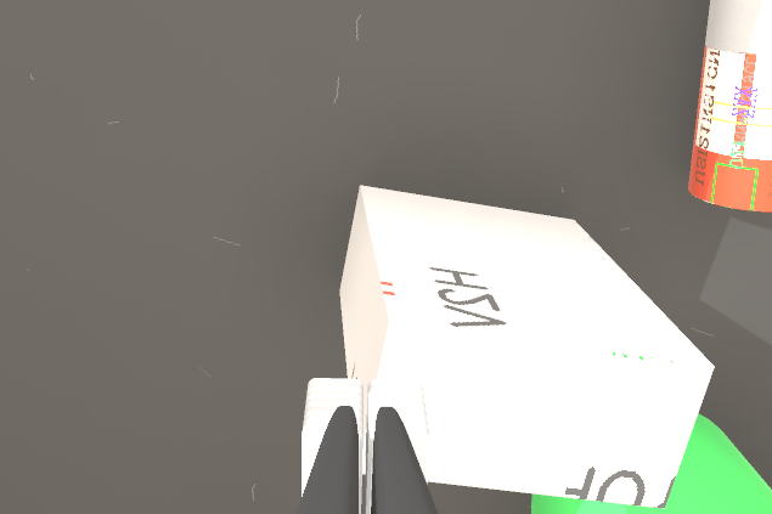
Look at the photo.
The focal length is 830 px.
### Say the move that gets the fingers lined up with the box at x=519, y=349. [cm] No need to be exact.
Right: 3 cm, up: 0 cm

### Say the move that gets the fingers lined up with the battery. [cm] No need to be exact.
Right: 10 cm, up: 4 cm

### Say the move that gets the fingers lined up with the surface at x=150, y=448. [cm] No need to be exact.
Left: 7 cm, down: 8 cm

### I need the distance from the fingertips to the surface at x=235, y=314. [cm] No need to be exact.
12 cm

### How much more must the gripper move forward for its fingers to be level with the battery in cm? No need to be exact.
9 cm

